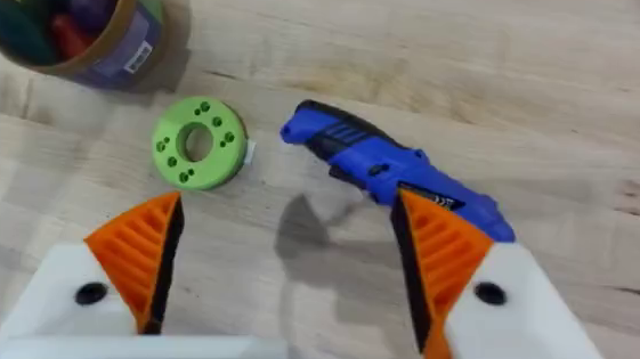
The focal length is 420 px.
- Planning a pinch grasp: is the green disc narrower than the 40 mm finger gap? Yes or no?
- No.
